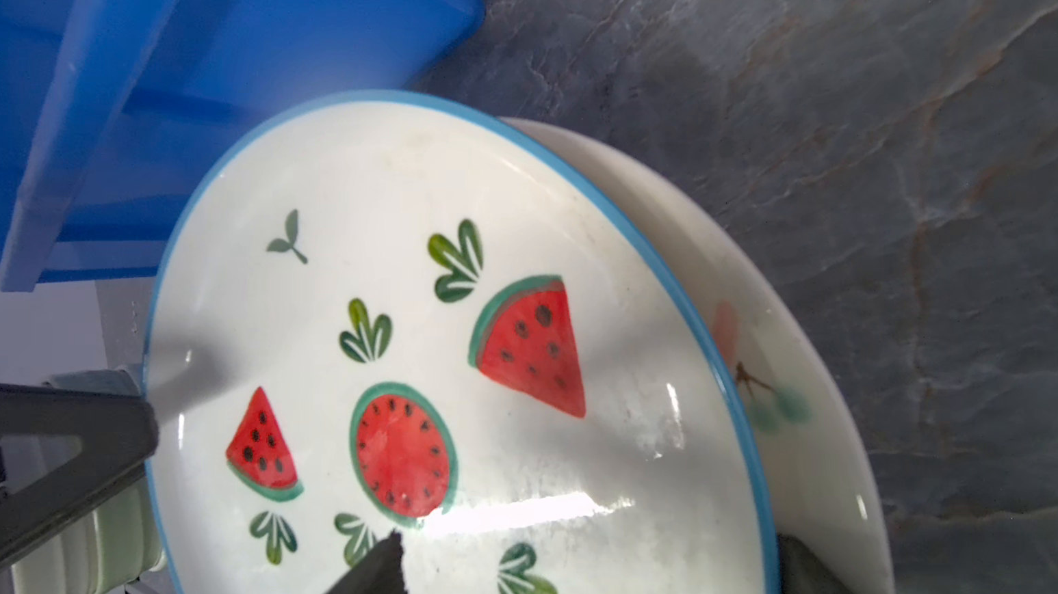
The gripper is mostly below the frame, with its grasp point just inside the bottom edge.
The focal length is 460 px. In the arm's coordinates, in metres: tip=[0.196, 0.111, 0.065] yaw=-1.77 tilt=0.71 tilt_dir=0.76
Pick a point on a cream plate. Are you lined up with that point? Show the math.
Cream plate: pixel (808, 370)
Spot straight below the gripper: (619, 529)
Error right in the picture: about 0.038 m
Error up in the picture: about 0.039 m
Picture right, in the arm's axes = (cos(yaw), sin(yaw)) = (cos(-1.77), sin(-1.77)) = (-0.198, -0.980)
Picture up, in the arm's axes = (-sin(yaw), cos(yaw)) = (0.980, -0.198)
Move = error right * picture right + error up * picture up = 0.038 * (-0.198, -0.980) + 0.039 * (0.980, -0.198) = (0.031, -0.045) m
Target = tip + move = (0.196, 0.111) + (0.031, -0.045) = (0.227, 0.066) m
Length of the move = sqrt(0.031^2 + (-0.045)^2) = 0.055 m
Lined up (within 0.02 m)? 0.055 >= 0.02, so no
